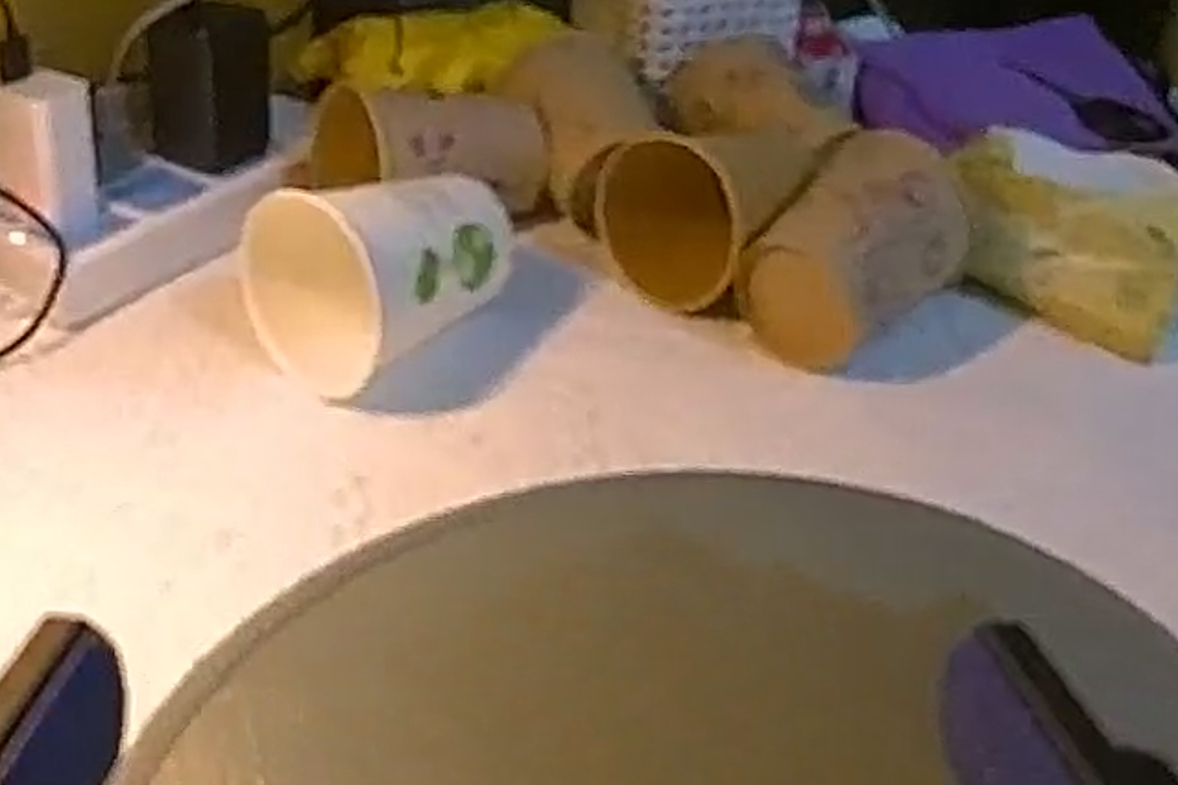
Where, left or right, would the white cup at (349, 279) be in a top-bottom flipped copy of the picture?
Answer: left
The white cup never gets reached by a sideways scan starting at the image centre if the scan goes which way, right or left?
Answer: right
